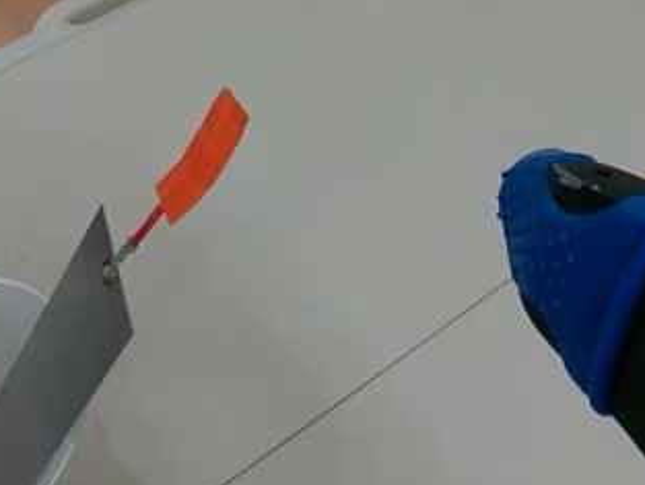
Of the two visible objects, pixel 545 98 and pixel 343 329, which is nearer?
pixel 343 329

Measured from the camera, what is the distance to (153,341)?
13.54 inches

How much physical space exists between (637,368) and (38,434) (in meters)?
0.187

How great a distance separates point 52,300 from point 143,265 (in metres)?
0.124

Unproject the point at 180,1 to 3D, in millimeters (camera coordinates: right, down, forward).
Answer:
(-82, -138, 448)

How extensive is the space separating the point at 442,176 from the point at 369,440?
13.1 centimetres

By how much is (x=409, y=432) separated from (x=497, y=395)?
1.52 inches

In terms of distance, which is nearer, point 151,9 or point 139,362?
point 139,362

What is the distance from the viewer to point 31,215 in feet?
1.233

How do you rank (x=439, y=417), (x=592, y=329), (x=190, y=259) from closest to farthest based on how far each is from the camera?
1. (x=592, y=329)
2. (x=439, y=417)
3. (x=190, y=259)

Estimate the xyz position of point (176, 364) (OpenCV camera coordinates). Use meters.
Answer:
(-0.061, 0.050, 0.339)

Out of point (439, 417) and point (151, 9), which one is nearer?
point (439, 417)

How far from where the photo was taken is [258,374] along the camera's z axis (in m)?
0.337

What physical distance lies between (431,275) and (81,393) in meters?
0.184

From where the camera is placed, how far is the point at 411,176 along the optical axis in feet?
1.271

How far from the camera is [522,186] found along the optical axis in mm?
109

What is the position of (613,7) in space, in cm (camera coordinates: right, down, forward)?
(15.8, -12.9, 44.4)

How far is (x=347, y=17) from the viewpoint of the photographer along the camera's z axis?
0.443 meters

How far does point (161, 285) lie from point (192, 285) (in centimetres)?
1.4

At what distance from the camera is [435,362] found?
1.115ft

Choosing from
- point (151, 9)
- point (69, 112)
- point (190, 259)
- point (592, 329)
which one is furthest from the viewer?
point (151, 9)

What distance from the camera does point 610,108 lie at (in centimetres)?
40.7

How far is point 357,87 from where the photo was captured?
1.366ft
